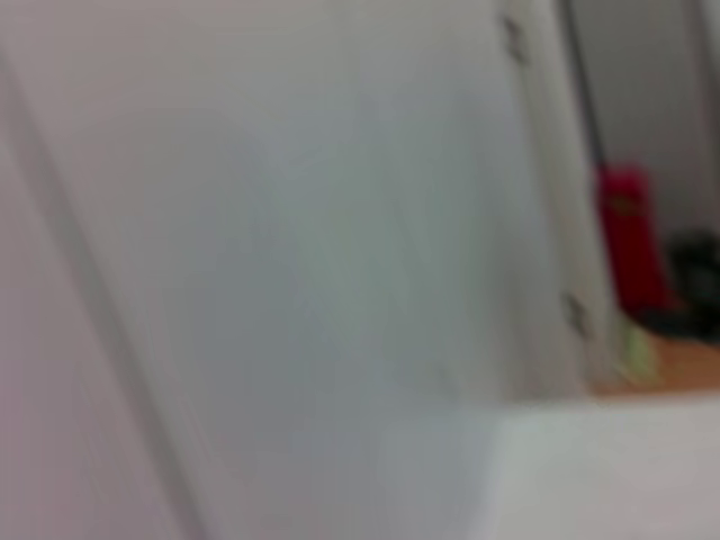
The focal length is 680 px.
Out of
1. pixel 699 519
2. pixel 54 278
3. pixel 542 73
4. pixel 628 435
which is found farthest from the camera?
pixel 542 73

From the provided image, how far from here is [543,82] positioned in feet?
3.453

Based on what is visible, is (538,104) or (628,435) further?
(538,104)

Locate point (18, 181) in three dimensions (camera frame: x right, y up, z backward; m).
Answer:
(-0.141, 0.039, -0.293)

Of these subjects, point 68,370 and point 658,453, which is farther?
point 658,453

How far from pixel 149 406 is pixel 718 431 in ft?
2.295

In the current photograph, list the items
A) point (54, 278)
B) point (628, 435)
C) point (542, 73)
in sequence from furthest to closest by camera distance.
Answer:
point (542, 73) → point (628, 435) → point (54, 278)

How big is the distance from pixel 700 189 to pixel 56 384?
1.118m

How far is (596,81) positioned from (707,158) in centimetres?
21.8

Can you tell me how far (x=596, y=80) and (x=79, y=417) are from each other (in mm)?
1074

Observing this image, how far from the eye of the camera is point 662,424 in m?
0.837

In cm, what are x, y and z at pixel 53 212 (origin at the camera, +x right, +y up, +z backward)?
(-13.2, 2.7, -30.5)

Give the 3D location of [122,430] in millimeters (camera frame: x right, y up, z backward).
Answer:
(-109, -75, -327)

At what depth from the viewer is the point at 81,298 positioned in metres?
0.313

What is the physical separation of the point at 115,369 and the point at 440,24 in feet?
2.043

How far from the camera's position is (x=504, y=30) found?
104.2cm

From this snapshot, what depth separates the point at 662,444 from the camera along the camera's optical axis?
79.9 centimetres

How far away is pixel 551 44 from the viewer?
3.396ft

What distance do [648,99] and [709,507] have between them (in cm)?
71.0

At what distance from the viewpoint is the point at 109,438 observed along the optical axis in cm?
32.2

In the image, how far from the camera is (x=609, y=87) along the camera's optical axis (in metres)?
1.155

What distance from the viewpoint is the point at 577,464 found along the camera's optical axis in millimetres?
803

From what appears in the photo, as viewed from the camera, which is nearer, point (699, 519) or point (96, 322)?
point (96, 322)
